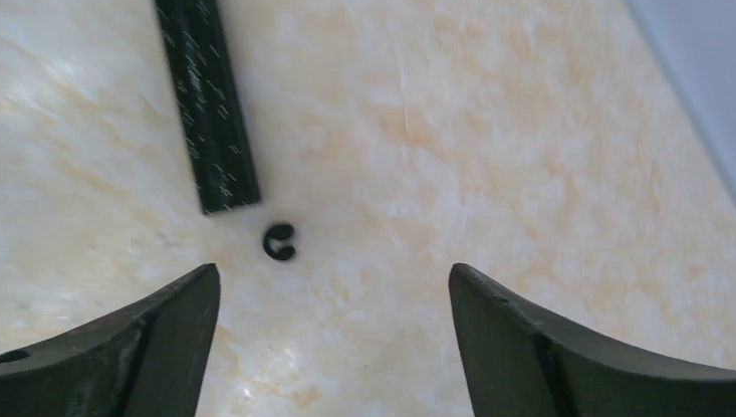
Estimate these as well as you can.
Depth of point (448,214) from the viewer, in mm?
338 millimetres
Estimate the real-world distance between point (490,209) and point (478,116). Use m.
0.075 metres
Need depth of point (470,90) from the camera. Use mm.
351 millimetres
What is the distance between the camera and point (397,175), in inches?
12.9 inches
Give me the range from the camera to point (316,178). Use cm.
30.7 centimetres
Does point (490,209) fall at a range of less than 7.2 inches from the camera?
nope
